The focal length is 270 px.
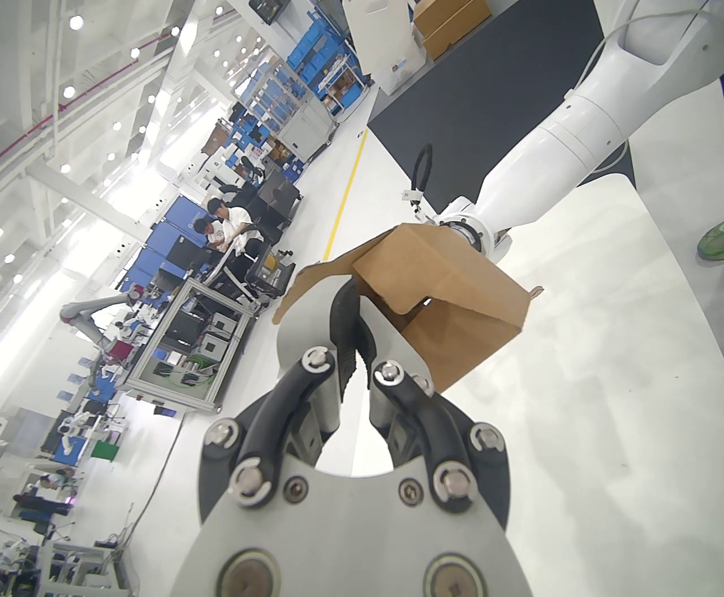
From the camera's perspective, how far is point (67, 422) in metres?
5.572

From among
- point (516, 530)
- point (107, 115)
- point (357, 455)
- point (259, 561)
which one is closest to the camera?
point (259, 561)

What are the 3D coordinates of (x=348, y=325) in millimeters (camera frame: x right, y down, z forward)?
(-2, 10, 115)

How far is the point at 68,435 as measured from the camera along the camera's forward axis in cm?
547.9

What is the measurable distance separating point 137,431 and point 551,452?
22.269 feet

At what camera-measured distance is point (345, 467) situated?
140.1 centimetres

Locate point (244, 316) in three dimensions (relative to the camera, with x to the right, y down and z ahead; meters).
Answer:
(-1.300, 0.170, 3.219)

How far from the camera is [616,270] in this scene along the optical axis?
1.343ft

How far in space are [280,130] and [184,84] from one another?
299.8 centimetres

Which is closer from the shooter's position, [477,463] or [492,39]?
[477,463]

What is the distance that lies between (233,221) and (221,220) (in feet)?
1.441

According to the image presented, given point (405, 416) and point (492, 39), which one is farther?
point (492, 39)

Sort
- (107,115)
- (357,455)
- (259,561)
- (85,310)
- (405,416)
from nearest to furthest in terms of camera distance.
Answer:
1. (259,561)
2. (405,416)
3. (357,455)
4. (85,310)
5. (107,115)

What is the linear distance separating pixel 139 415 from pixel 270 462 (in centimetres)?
739.2

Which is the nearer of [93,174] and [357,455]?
[357,455]

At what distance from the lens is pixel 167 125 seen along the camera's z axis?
6.300 meters

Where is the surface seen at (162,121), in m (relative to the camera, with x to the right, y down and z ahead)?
(-4.607, -4.365, 6.180)

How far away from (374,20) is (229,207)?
3614 mm

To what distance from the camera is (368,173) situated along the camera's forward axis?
318.6 centimetres

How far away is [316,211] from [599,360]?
3.850m

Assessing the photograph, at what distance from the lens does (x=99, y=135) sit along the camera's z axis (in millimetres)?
5749

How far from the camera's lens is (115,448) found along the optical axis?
210.01 inches

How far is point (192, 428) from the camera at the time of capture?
3.099m
